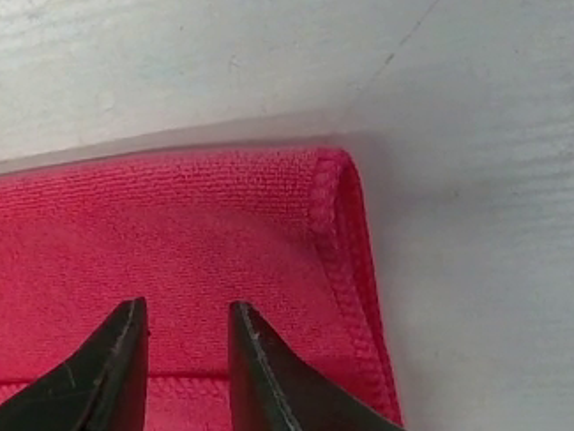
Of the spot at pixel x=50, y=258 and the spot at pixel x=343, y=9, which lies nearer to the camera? the spot at pixel x=343, y=9
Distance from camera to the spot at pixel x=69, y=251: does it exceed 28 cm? no
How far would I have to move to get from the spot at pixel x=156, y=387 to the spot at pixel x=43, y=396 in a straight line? 11.7 cm
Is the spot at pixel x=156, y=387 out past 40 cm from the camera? no
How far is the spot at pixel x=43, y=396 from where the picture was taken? 8.8 cm
